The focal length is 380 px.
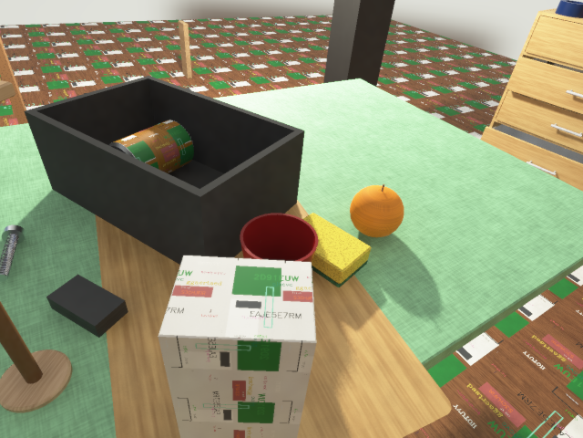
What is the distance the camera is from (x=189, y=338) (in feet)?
0.685

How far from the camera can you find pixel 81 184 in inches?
19.95

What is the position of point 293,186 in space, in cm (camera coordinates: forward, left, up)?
(55.6, -0.4, 4.7)

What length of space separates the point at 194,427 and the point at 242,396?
0.189 ft

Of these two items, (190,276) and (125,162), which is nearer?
(190,276)

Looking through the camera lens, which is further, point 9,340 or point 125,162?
point 125,162

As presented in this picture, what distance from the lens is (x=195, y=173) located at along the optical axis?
2.051 ft

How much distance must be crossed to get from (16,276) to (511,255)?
2.049 ft

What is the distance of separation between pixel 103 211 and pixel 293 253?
265 mm

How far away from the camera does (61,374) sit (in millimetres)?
342

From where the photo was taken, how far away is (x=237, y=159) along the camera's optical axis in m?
0.599

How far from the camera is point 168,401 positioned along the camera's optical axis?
33.8 cm

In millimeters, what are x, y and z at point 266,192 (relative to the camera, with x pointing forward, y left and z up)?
(491, 32, 35)

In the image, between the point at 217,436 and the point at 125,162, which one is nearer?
the point at 217,436

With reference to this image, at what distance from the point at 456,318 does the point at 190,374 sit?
1.063ft

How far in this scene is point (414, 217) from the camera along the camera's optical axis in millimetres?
585

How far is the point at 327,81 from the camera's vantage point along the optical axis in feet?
6.725
